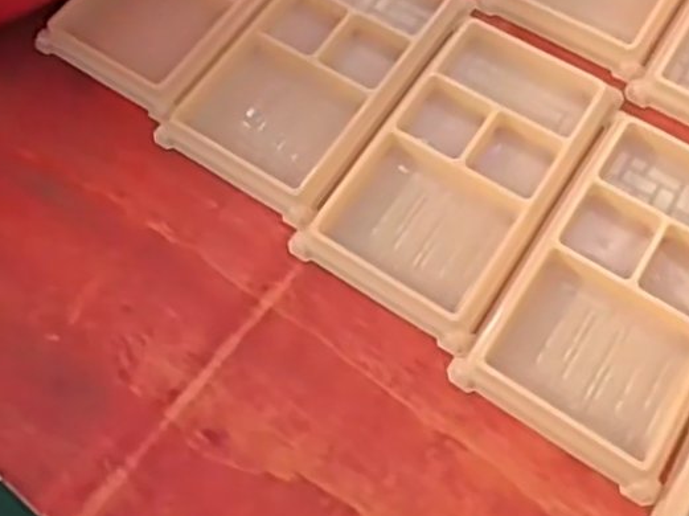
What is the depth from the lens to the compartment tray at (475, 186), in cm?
35.5
